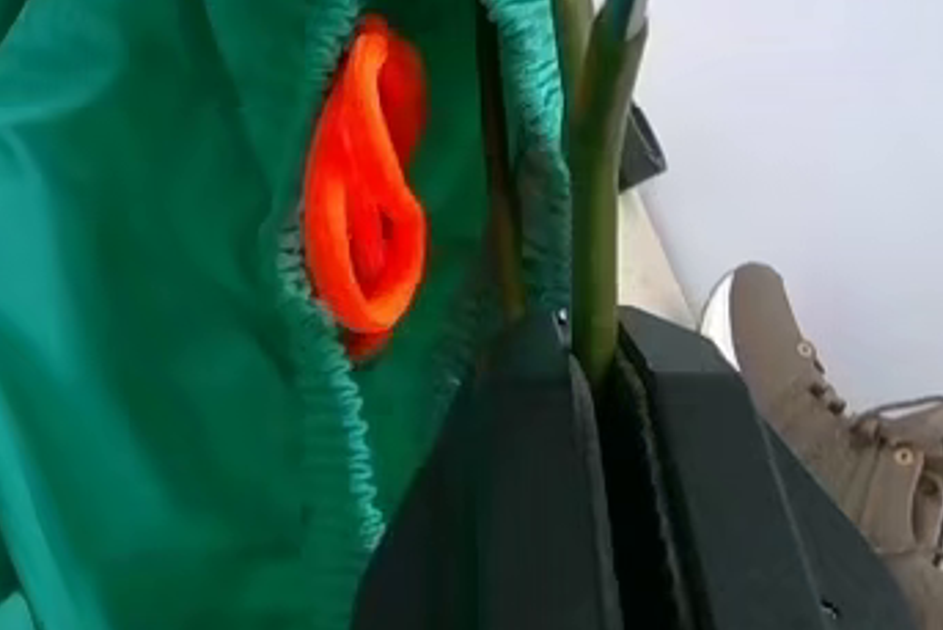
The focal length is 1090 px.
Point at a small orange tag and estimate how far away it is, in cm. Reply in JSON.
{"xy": [361, 210], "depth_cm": 13.6}
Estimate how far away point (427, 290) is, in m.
0.142
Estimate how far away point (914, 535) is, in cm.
58.0
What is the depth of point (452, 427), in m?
0.075
